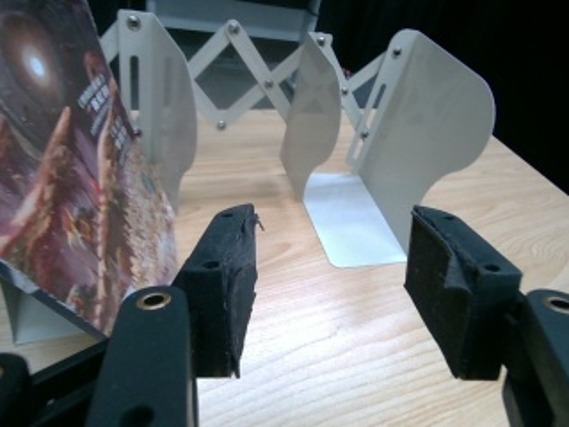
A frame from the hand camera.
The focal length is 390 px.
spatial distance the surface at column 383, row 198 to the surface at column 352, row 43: 2.288 metres
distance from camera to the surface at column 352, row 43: 2.419 metres
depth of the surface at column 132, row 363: 0.055 metres
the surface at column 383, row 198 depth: 0.415 metres
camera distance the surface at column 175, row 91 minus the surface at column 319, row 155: -0.058 metres
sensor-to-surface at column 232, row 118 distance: 0.370 metres
